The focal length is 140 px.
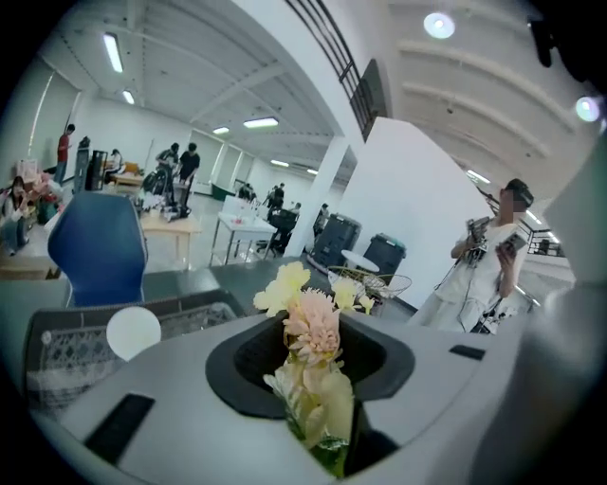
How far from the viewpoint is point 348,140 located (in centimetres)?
228.5

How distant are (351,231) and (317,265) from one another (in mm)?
883

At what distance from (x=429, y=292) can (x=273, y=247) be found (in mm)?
3493

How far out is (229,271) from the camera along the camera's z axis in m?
1.561

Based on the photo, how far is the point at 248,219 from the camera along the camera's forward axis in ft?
5.617

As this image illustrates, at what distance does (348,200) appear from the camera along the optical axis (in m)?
3.111

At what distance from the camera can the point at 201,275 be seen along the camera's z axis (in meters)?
1.273

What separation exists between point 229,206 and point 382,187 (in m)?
4.411

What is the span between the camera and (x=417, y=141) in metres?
2.237

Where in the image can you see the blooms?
[310, 328]

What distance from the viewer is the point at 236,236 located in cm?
160.9

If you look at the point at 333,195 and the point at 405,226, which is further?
the point at 333,195

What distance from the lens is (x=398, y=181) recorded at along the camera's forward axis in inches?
99.67

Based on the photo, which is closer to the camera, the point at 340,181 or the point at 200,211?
the point at 200,211

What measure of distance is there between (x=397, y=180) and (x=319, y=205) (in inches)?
69.32

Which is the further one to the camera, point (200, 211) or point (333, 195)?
point (333, 195)

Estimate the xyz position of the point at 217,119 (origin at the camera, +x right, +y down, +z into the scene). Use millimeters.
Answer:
(-2809, -3905, 3347)

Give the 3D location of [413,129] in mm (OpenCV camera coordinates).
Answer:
(2423, -2500, 2241)
